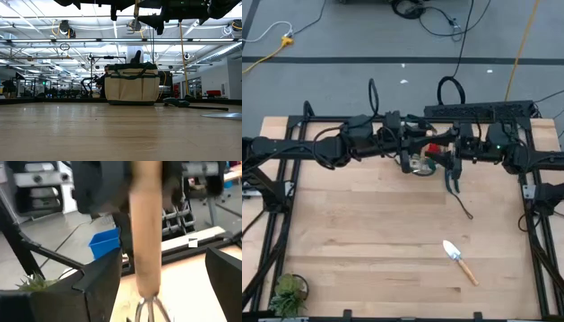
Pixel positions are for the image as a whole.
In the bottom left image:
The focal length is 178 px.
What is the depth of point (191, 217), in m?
2.335
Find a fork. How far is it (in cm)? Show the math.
Position in the image: (144, 211)
Edges: (131, 225), (161, 223)
Span in pixels = sqrt((161 - 131)^2 + (225 - 223)^2) = 30 px
Physical span: about 1.6 cm
Depth = focal length * physical span / span in pixels = 178 * 1.6 / 30 = 9.5 cm
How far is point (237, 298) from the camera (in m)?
0.074
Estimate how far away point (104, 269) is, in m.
0.075
